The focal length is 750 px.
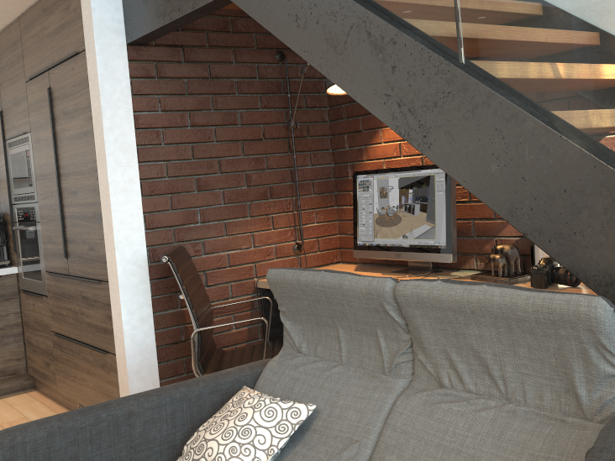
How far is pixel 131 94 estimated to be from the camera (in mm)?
3647

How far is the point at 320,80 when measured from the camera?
4.32m

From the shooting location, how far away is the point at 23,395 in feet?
16.5

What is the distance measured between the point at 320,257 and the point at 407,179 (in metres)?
0.89

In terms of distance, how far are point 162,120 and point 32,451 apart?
2.00m

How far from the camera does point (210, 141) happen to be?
12.8 ft

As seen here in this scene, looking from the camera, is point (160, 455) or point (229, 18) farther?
point (229, 18)

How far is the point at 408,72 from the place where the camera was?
6.81 feet

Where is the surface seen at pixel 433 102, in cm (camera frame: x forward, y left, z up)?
(201, -34, 35)

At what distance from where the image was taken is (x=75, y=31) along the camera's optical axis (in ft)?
12.2

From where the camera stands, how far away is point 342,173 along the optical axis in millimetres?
4303

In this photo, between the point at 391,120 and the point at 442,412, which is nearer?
the point at 442,412

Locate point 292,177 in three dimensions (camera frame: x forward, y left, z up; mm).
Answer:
(4204, 83, 300)

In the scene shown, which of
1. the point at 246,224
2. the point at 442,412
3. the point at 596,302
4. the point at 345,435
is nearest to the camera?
the point at 596,302

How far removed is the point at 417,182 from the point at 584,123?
190 centimetres

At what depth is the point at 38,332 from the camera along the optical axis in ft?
15.8

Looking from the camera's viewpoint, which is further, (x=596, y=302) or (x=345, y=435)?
(x=345, y=435)

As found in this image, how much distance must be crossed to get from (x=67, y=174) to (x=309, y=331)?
7.07 ft

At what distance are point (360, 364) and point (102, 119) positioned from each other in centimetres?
198

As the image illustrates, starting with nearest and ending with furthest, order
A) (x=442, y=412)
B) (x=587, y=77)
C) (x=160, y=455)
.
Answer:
(x=587, y=77) < (x=442, y=412) < (x=160, y=455)

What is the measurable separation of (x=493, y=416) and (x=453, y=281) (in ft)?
1.09

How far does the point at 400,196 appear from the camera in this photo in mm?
3690

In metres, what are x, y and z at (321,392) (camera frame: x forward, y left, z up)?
(2.25, -0.04, -0.48)
